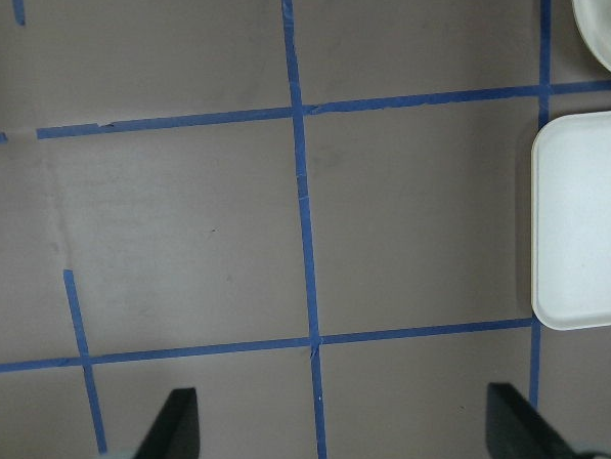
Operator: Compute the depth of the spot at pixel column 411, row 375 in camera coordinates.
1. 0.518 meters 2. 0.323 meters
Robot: 1
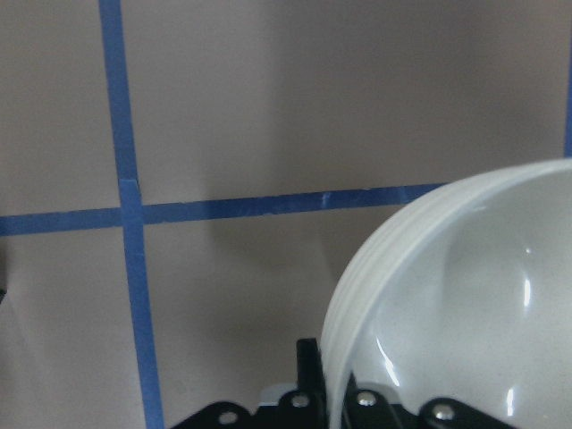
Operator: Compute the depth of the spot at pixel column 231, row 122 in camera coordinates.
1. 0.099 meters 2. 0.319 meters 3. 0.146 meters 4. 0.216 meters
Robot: 4
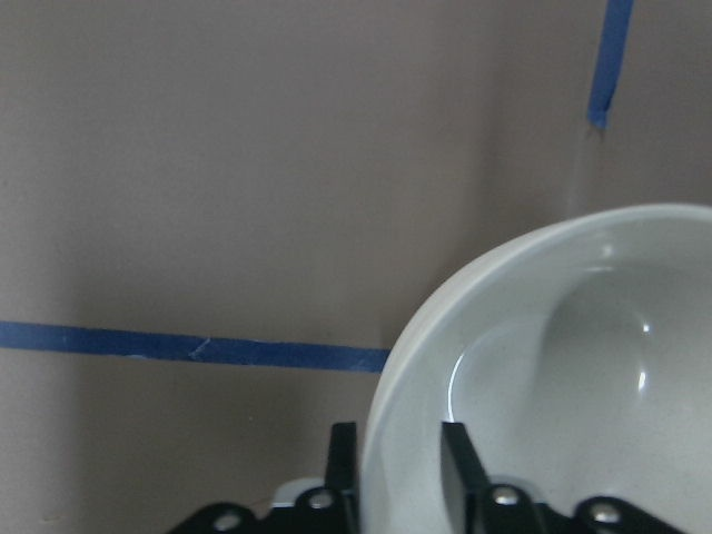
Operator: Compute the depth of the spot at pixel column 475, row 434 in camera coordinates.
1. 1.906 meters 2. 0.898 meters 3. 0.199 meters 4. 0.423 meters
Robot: 3
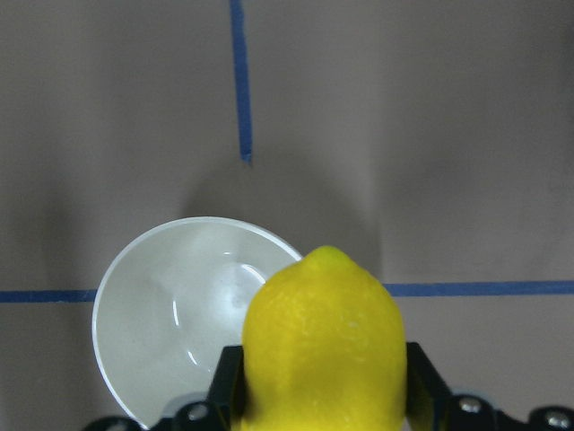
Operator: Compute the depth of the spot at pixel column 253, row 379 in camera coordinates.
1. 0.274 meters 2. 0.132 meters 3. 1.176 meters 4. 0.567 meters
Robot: 2
